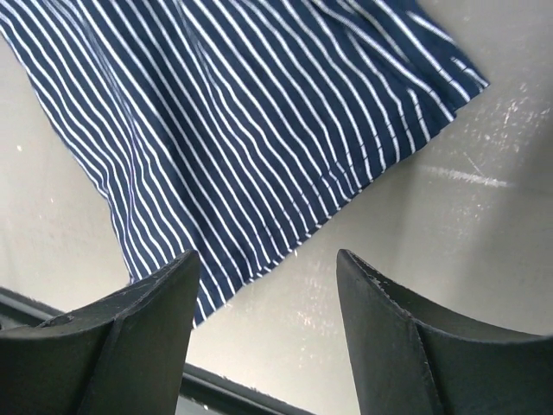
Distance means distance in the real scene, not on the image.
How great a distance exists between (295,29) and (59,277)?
26.2 cm

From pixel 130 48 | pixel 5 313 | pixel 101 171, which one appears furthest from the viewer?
pixel 5 313

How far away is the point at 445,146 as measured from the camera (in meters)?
0.14

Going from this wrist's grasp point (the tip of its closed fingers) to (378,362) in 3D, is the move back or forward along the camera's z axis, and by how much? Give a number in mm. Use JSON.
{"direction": "back", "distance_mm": 58}

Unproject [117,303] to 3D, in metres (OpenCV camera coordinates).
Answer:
(-0.041, 0.024, 0.087)

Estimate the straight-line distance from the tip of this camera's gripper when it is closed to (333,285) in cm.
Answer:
5.6

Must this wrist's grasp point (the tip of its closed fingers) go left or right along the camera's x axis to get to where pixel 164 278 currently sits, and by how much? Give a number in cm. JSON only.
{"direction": "left", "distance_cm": 3.1}

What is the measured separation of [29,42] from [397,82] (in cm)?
18.9

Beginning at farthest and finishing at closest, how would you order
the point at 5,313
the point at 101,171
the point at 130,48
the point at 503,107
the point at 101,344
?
the point at 5,313, the point at 101,171, the point at 130,48, the point at 503,107, the point at 101,344

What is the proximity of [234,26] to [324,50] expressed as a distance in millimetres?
41

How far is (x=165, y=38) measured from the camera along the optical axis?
157 millimetres

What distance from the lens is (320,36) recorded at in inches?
5.48

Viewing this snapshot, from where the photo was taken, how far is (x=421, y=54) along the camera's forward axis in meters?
0.13

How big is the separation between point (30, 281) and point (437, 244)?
0.32 metres

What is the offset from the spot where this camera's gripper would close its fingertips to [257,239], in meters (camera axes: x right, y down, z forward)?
(-0.006, -0.005, 0.031)

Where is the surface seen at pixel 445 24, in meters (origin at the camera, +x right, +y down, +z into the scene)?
(0.064, -0.070, 0.126)

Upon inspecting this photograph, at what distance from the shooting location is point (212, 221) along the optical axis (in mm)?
178

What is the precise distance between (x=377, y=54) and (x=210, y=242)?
0.388 feet

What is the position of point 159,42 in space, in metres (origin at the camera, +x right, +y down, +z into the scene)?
(-0.055, -0.078, 0.157)

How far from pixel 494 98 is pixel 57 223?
27.9cm

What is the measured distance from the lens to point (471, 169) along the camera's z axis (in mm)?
142

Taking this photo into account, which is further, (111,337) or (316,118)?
(316,118)

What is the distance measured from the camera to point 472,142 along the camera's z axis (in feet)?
0.45

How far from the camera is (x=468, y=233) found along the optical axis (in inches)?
5.97

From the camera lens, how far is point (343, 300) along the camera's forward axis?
13.5 cm

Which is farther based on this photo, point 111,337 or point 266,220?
point 266,220
